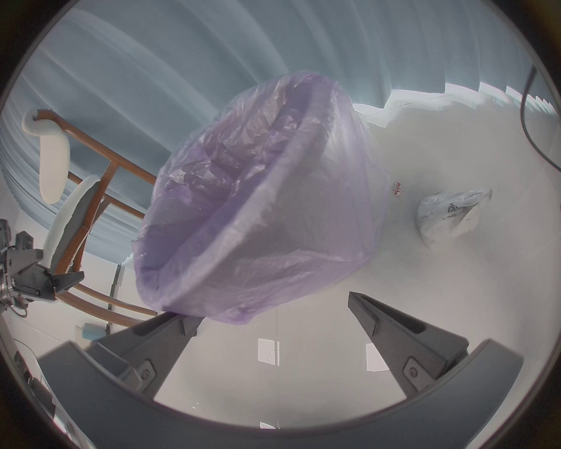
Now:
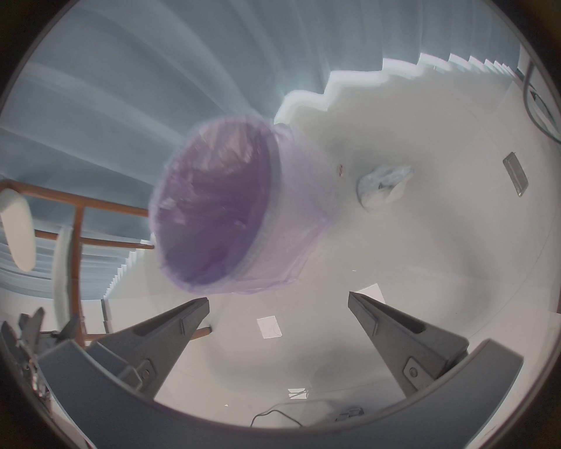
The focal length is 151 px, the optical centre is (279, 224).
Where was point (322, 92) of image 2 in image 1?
[382, 107]
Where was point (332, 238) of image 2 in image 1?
[373, 271]
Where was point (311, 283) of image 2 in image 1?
[329, 323]
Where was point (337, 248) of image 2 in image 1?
[376, 286]
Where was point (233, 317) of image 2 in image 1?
[223, 330]
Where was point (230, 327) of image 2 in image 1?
[216, 340]
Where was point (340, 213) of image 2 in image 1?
[390, 241]
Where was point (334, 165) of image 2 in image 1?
[390, 181]
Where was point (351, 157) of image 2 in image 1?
[412, 176]
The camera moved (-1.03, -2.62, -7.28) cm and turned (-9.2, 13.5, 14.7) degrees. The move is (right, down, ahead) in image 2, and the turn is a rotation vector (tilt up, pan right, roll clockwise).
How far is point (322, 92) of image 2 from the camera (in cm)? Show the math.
Same point in image 1: (382, 107)
Lens distortion: too large to triangulate
Estimated depth ≈ 35.4 cm
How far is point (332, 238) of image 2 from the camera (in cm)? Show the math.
Same point in image 1: (373, 271)
Lens distortion: too large to triangulate
Estimated depth ≈ 32.6 cm
